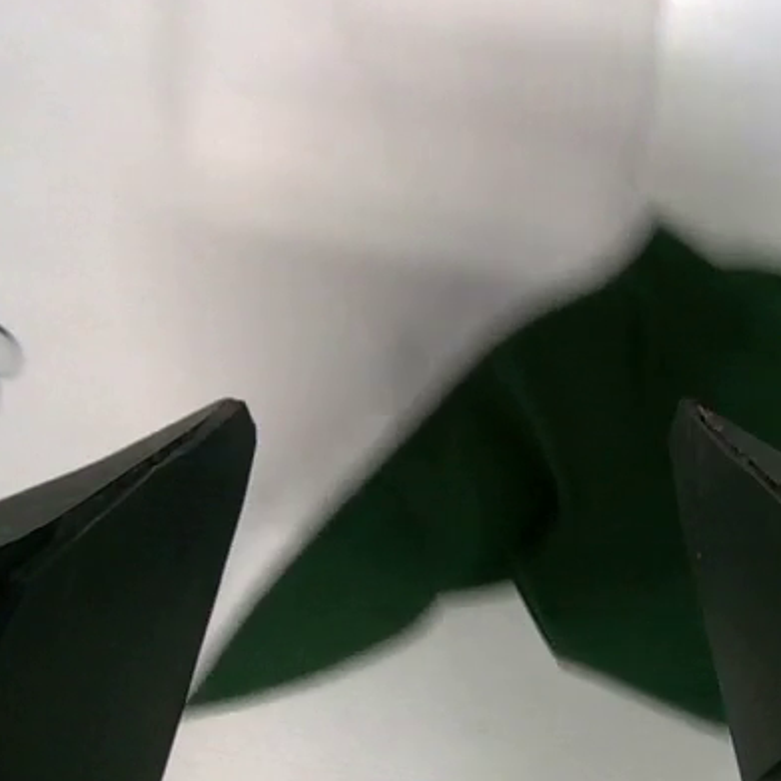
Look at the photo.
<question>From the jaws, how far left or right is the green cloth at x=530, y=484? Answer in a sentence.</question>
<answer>The sideways correction needed to align the end effector with the green cloth at x=530, y=484 is 0.017 m right.</answer>
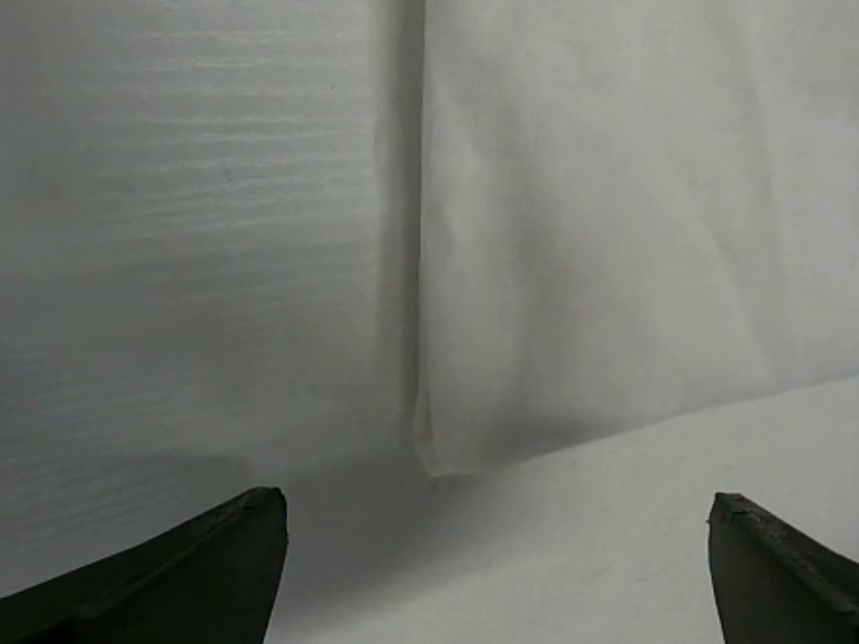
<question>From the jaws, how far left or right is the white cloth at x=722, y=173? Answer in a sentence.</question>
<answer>The sideways correction needed to align the end effector with the white cloth at x=722, y=173 is 0.053 m right.</answer>
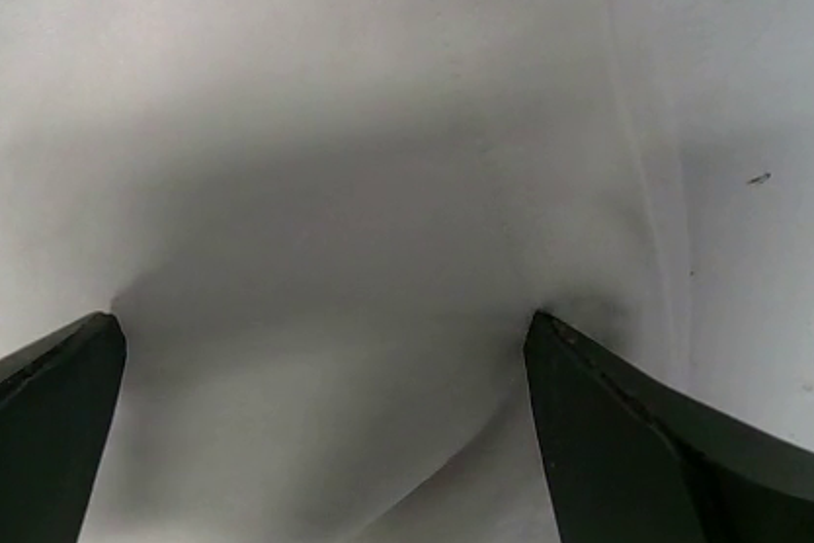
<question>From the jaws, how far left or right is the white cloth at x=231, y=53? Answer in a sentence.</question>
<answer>The sideways correction needed to align the end effector with the white cloth at x=231, y=53 is 0.015 m left.</answer>
